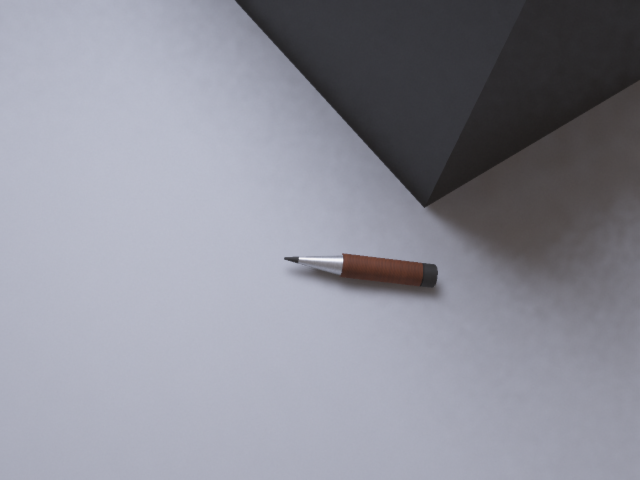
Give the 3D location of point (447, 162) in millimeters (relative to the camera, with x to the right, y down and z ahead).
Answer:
(86, -52, 419)

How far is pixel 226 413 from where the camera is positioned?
1.204 feet

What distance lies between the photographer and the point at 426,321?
1.364 feet

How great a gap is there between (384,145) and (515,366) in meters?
0.184

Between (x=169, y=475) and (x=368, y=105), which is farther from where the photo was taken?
(x=368, y=105)

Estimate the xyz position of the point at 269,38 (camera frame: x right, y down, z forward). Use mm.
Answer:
(-44, -174, 536)

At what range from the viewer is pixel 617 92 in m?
0.557

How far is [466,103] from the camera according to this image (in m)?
0.376

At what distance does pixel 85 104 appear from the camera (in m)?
0.473

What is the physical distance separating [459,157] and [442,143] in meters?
0.022

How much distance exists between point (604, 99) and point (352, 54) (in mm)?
248

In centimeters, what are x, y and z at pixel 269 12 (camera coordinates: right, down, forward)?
(-4.2, -18.9, 51.6)

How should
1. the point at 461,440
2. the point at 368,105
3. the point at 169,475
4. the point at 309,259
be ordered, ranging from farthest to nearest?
the point at 368,105
the point at 309,259
the point at 461,440
the point at 169,475

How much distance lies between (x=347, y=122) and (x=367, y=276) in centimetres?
14.4

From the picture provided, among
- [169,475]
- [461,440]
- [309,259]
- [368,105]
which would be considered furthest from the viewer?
[368,105]

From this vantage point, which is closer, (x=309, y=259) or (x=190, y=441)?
(x=190, y=441)

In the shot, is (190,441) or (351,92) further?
(351,92)

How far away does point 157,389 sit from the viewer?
1.210ft

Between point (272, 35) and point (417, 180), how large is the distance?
0.188m

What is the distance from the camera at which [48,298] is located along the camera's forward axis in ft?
1.277

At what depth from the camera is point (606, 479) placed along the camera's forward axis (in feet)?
1.235

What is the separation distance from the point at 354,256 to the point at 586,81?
0.756 feet

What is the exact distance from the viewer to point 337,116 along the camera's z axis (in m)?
0.500
